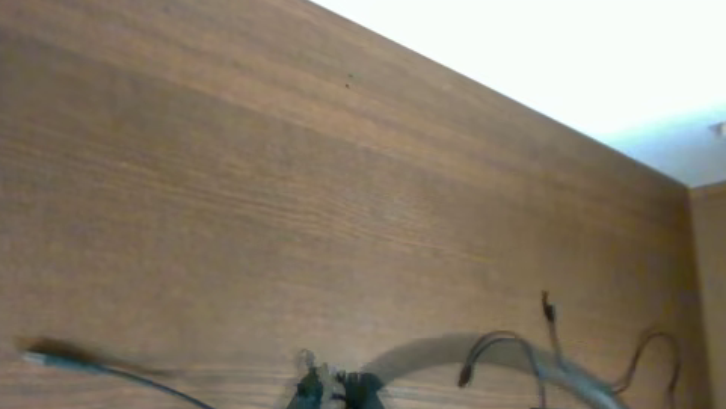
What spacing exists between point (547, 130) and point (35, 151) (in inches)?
25.38

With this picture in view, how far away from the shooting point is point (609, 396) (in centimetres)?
68.0

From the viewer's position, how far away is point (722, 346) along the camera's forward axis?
860 millimetres

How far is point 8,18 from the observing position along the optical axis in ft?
1.198

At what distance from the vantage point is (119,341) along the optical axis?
35.7 centimetres

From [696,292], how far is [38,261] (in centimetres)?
101.0

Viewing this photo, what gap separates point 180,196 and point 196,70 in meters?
0.120

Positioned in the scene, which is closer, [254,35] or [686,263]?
[254,35]

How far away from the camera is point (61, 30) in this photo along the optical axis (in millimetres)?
385

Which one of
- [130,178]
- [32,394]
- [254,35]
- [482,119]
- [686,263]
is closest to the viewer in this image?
[32,394]

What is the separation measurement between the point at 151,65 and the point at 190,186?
11.0cm

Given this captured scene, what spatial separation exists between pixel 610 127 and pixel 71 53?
724 mm

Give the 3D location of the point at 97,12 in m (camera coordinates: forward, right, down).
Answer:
(0.404, -0.221, -0.159)

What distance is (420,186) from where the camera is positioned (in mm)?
567

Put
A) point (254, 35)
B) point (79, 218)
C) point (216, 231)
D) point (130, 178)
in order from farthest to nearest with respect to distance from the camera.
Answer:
point (254, 35)
point (216, 231)
point (130, 178)
point (79, 218)

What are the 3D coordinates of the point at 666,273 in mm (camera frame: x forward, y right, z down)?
(846, 518, 120)

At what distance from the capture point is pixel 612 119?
750mm

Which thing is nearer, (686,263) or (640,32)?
(640,32)

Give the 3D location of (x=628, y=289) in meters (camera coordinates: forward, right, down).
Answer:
(0.768, 0.412, 0.132)

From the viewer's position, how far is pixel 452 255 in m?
0.570

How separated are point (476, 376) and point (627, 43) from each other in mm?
422

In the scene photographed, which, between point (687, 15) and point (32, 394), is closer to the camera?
point (32, 394)

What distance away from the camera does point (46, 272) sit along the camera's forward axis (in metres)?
0.341
